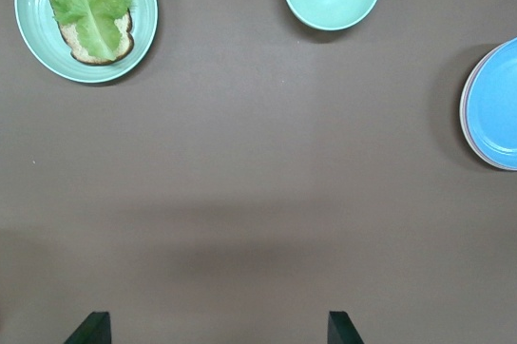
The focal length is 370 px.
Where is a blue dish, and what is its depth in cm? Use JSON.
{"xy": [512, 109], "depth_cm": 55.0}
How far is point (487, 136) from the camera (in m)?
0.554
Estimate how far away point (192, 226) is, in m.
0.588
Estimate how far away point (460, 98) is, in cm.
56.2
